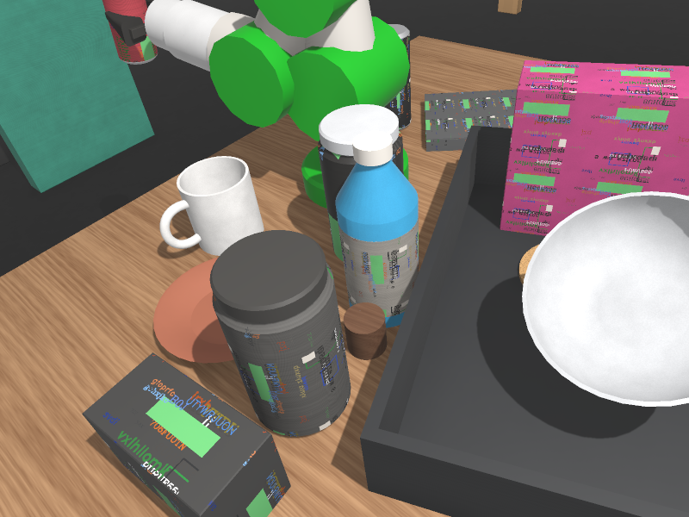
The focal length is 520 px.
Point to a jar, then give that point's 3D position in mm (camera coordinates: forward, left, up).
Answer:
(283,329), at (324, 38, -44)

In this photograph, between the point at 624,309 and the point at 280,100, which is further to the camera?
the point at 280,100

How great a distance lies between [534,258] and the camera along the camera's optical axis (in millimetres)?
393

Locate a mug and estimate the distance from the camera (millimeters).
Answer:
(217, 209), 543 millimeters

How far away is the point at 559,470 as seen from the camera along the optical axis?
0.369m

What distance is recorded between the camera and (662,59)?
90.21 inches

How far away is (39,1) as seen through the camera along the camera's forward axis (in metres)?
1.733

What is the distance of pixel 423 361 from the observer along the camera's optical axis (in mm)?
450

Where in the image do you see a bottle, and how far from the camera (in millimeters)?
(378, 228), 406 millimeters

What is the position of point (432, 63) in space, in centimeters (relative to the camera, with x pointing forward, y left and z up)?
(91.5, -15.4, 34.1)

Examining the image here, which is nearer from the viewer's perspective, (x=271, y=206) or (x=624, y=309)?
(x=624, y=309)

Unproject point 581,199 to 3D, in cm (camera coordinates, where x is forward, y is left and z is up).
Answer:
(50.8, -23.0, 5.7)

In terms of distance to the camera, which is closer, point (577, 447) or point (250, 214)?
point (577, 447)

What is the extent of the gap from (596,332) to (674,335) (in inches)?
1.93

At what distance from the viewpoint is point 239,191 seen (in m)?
0.546

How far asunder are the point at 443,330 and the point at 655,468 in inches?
7.32

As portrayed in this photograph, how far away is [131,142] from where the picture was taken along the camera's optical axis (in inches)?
85.55

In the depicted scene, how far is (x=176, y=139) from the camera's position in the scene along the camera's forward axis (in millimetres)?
2196

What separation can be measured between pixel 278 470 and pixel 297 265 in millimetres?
142

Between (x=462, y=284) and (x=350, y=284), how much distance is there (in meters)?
0.118

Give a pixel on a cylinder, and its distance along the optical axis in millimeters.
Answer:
(365, 331), 438 millimeters
